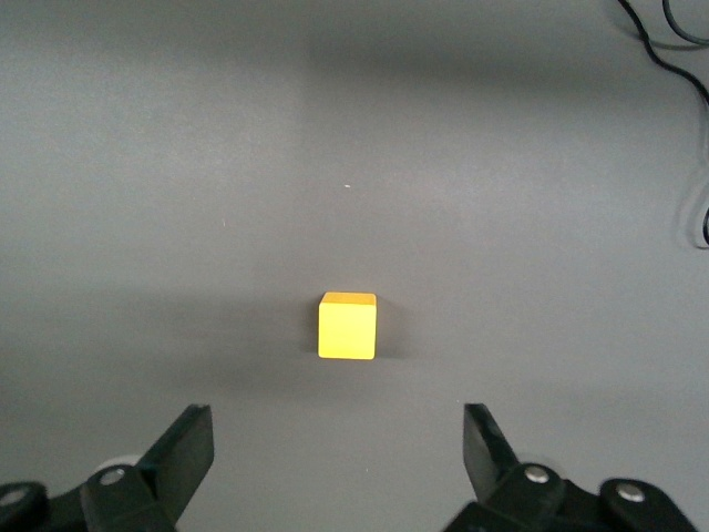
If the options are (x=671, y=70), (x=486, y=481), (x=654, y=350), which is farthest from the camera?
(x=654, y=350)

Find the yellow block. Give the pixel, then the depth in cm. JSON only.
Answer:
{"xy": [346, 326], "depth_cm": 37.5}

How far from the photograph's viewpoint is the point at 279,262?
0.417 m

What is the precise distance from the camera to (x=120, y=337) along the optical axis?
1.417ft

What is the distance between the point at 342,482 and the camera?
450 mm

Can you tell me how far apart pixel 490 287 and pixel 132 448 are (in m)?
0.407

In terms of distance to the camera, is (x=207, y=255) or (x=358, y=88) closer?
(x=358, y=88)

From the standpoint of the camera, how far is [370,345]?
378mm

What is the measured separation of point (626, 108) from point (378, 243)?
10.22 inches

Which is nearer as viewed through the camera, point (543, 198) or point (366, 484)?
point (543, 198)

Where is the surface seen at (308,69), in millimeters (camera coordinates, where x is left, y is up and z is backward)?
(45, 182, -391)

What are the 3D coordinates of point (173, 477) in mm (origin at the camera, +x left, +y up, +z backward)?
(53, -60, -122)

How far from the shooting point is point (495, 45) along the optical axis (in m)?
0.385

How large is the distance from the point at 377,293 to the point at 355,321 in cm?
5.5

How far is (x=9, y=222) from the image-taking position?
1.369 ft

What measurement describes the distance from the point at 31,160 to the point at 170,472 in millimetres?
420

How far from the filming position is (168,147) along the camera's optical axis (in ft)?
1.324

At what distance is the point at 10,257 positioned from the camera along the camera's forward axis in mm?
422
